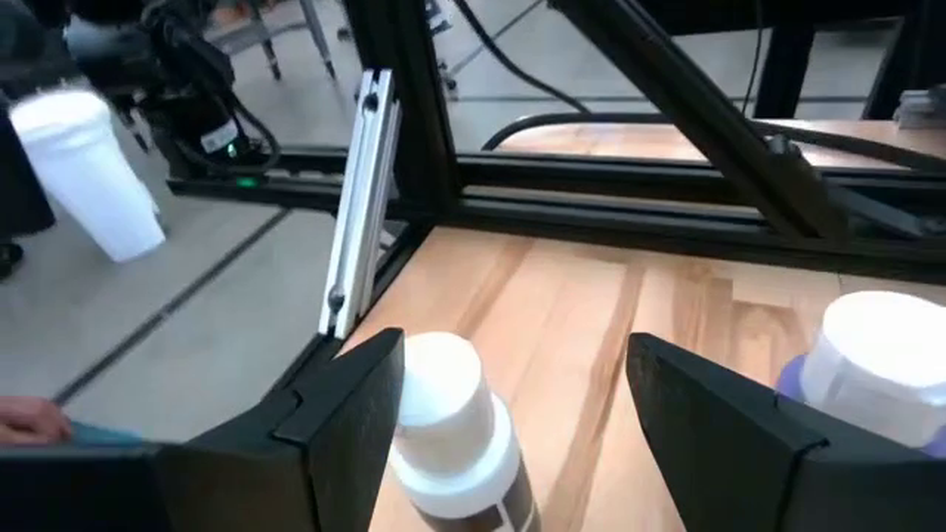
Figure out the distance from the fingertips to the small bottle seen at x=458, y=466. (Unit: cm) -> 3.0 cm
